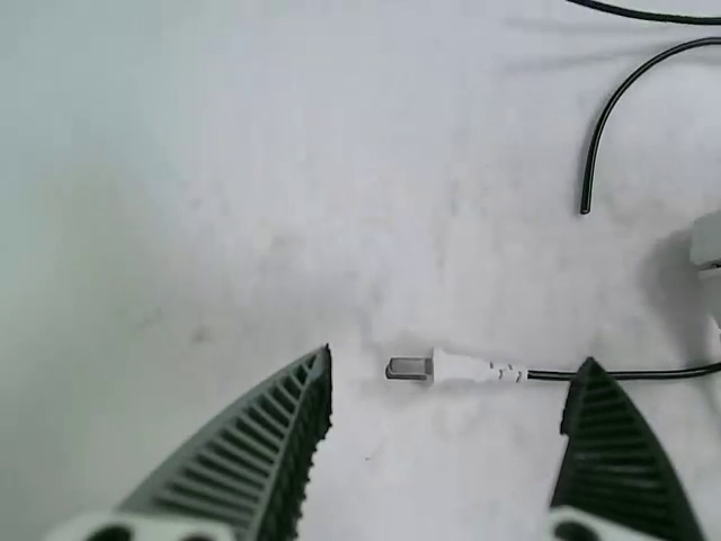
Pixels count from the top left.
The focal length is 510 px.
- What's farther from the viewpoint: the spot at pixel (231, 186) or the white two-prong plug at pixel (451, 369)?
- the spot at pixel (231, 186)
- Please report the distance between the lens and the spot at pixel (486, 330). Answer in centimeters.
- 20.6 cm
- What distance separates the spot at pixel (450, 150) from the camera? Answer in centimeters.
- 22.9 cm
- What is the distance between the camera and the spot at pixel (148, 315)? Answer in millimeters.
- 218 mm
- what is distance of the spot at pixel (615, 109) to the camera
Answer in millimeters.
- 227 mm
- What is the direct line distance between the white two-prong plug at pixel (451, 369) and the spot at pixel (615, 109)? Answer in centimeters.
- 13.9 cm
